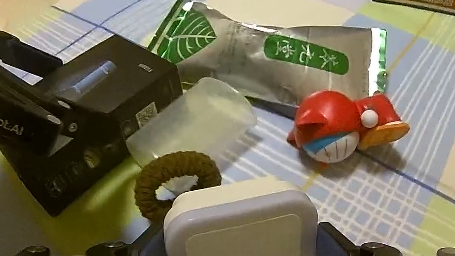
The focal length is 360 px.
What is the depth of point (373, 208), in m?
0.204
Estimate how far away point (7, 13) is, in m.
1.039
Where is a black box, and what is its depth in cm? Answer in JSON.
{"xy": [119, 78], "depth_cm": 22.0}
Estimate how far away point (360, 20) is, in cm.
33.9
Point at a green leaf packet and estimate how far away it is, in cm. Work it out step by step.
Location: (268, 63)
Endpoints: (261, 100), (274, 27)
Apparent size = √((274 - 261)² + (100 - 27)²) = 74 px
Real size ≈ 5.5 cm
Depth = focal length · real size / apparent size = 360 · 5.5 / 74 = 26.8 cm
